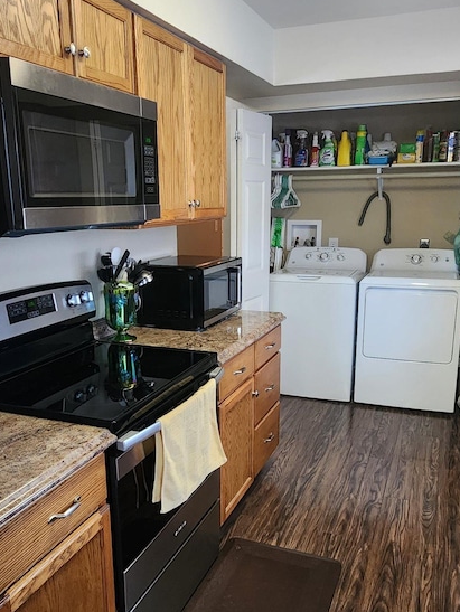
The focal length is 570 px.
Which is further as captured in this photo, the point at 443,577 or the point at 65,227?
the point at 443,577

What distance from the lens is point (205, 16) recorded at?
258 cm

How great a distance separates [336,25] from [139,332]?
2.16 metres

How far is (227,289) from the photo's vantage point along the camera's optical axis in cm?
278

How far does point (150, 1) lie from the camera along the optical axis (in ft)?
7.00

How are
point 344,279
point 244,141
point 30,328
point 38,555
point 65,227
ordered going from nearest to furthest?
point 38,555 < point 65,227 < point 30,328 < point 244,141 < point 344,279

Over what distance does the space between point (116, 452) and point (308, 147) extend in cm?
337

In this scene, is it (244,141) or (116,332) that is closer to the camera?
(116,332)

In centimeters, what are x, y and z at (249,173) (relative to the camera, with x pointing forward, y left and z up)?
(343, -11, 76)

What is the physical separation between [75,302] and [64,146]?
704 millimetres

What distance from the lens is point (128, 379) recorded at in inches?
70.9

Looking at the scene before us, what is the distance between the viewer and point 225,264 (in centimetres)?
272

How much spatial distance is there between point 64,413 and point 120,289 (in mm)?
884

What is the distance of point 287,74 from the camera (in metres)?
3.52

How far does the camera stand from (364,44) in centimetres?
337

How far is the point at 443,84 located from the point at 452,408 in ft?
6.63

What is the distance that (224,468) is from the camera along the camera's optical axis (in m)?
2.27

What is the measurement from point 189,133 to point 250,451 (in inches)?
56.3

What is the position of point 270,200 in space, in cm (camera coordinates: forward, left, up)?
(390, -26, 69)

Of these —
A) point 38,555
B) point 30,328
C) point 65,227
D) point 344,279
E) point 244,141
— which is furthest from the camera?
point 344,279

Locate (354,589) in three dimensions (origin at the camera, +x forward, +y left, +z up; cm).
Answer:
(211, -47, -107)

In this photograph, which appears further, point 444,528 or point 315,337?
point 315,337

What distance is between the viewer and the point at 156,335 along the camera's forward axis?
2425 mm
